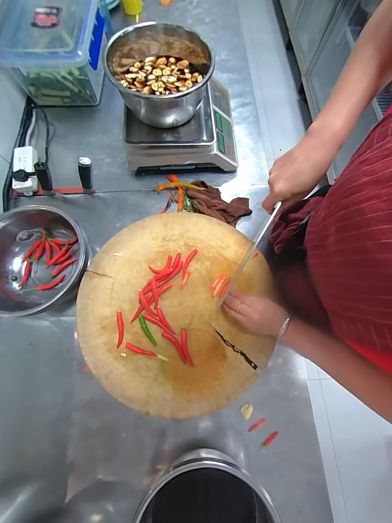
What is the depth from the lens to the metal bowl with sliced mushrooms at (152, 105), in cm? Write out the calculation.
Opposite edges: (103, 66), (215, 66)
Actual span across the line of sight ≈ 28.1 cm
Span in the image = 215 - 103 = 112 px
Focal length ≈ 200 px
Depth = focal length * actual span / span in the image = 200 * 28.1 / 112 = 50.2 cm
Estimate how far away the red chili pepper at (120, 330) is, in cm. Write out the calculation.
Opposite edges: (118, 311), (118, 348)
Actual span across the line of sight ≈ 7.4 cm
Span in the image = 348 - 311 = 37 px
Depth = focal length * actual span / span in the image = 200 * 7.4 / 37 = 40.0 cm
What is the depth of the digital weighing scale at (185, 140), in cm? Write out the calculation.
Opposite edges: (123, 127), (234, 127)
Actual span across the line of sight ≈ 33.7 cm
Span in the image = 234 - 123 = 111 px
Depth = focal length * actual span / span in the image = 200 * 33.7 / 111 = 60.7 cm
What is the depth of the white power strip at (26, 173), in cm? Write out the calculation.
Opposite edges: (26, 145), (25, 195)
Actual span across the line of sight ≈ 15.0 cm
Span in the image = sqrt((26 - 25)^2 + (195 - 145)^2) = 50 px
Depth = focal length * actual span / span in the image = 200 * 15.0 / 50 = 60.0 cm
